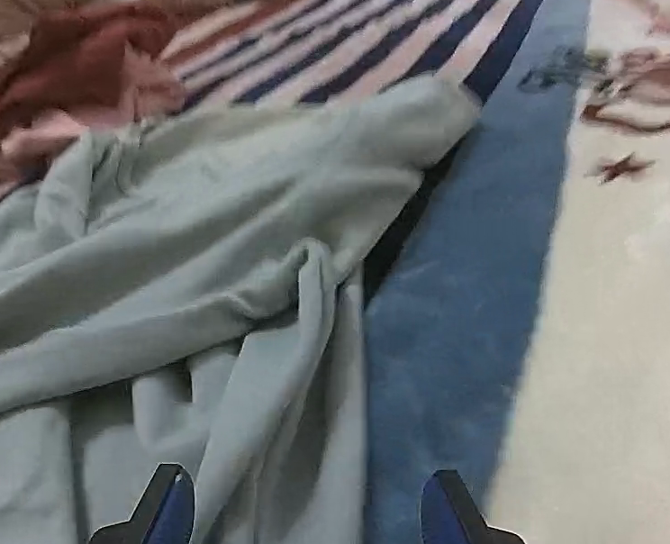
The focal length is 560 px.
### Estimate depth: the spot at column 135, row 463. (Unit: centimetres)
approximately 16.0 centimetres

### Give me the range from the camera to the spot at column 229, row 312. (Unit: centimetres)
approximately 19.3 centimetres

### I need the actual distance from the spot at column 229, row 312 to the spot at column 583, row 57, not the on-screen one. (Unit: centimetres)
approximately 44.2 centimetres

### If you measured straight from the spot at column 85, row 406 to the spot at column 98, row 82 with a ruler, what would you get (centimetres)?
approximately 34.4 centimetres

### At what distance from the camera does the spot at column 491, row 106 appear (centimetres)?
approximately 38.4 centimetres

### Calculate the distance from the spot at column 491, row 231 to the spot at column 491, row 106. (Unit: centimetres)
approximately 16.9 centimetres

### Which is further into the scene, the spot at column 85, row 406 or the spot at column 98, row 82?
the spot at column 98, row 82

